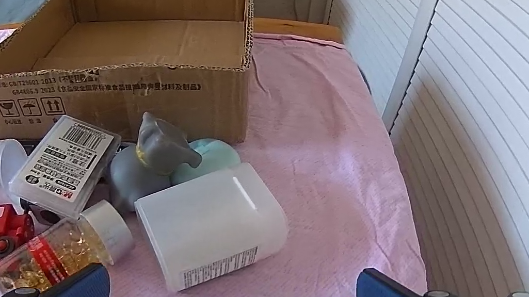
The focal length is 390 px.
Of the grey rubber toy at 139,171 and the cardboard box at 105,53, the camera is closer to the grey rubber toy.
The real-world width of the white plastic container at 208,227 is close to 81 millimetres.
